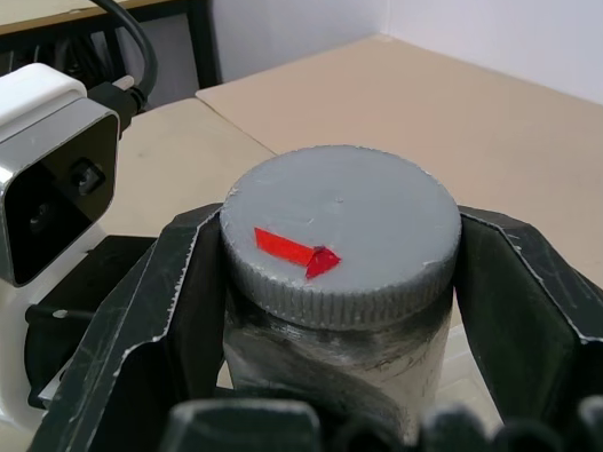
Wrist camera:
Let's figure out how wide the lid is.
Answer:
1.7 in
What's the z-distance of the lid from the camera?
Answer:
3.6 in
